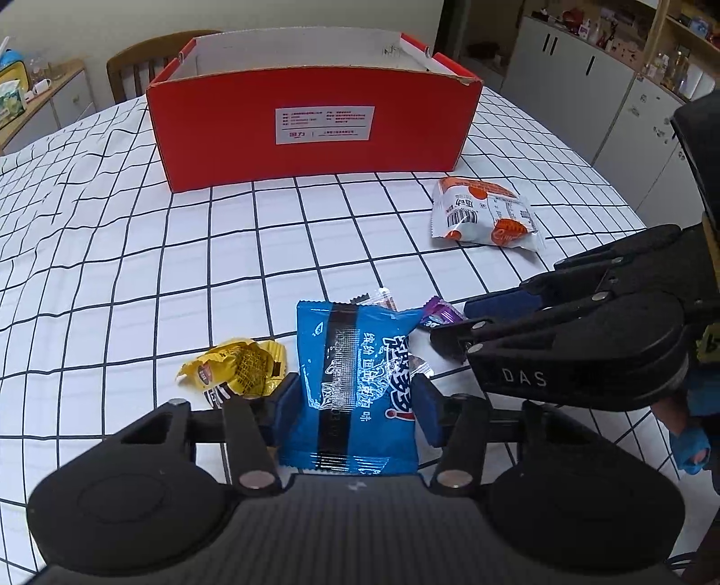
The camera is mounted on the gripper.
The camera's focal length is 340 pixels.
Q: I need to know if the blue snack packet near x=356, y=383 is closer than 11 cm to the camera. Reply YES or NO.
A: NO.
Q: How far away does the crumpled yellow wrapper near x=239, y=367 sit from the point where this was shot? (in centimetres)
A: ~14.2 cm.
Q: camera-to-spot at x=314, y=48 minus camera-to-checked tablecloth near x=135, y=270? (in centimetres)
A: ~13.4 cm.
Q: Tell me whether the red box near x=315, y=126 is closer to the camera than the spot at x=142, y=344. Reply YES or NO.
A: NO.
